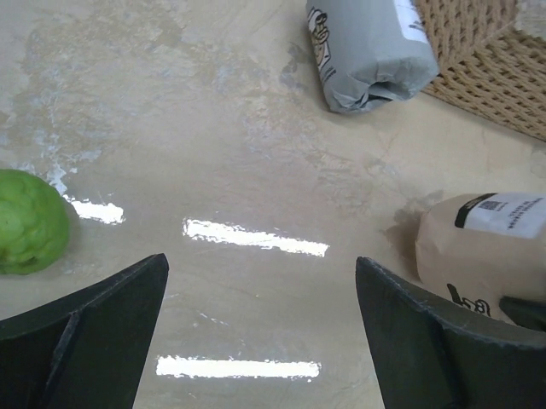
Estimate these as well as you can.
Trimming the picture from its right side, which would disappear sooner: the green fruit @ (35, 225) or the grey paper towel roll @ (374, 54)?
the grey paper towel roll
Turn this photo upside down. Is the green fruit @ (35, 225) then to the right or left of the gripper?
right
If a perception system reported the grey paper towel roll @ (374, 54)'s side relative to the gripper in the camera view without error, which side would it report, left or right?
right
